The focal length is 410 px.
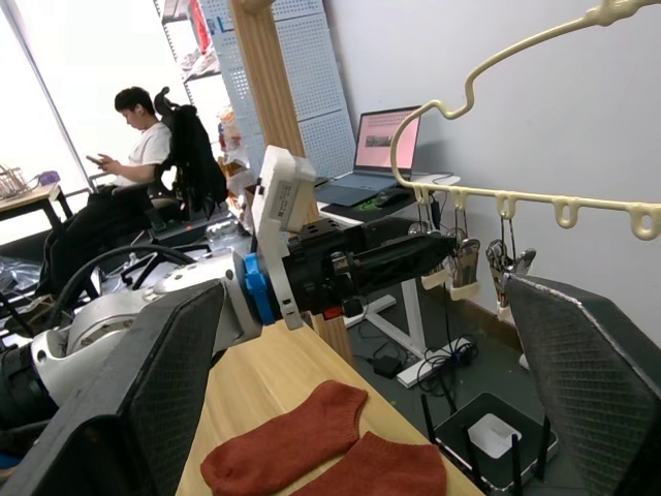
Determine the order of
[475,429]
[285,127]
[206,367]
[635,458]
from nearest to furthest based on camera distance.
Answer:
1. [635,458]
2. [206,367]
3. [285,127]
4. [475,429]

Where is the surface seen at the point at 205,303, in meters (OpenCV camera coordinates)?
(-0.029, 0.014, 0.092)

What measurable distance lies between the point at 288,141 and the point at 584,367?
0.488 metres

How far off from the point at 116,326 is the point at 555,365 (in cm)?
23.6

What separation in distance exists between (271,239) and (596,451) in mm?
200

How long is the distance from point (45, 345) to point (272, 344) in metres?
0.391

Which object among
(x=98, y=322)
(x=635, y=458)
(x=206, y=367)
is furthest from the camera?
(x=98, y=322)

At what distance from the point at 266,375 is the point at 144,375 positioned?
1.657 ft

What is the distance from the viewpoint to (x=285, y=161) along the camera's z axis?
0.229 meters

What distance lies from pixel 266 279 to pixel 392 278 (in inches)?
3.37

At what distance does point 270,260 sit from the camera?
24.9 cm

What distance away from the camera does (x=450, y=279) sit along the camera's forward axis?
28.6cm

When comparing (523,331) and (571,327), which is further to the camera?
(523,331)

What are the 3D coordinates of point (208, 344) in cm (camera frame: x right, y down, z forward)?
(-2.9, 2.4, 9.4)

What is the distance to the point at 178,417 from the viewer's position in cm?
7.5

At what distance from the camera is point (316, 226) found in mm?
278

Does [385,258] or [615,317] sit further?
[385,258]

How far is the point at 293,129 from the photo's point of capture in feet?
1.727

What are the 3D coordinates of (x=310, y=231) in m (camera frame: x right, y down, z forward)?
(-0.014, -0.007, 0.274)

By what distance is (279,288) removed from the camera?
0.252 metres

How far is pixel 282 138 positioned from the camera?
0.521 metres

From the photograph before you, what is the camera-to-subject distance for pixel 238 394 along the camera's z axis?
0.515 metres

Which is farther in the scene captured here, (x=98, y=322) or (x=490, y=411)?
(x=490, y=411)
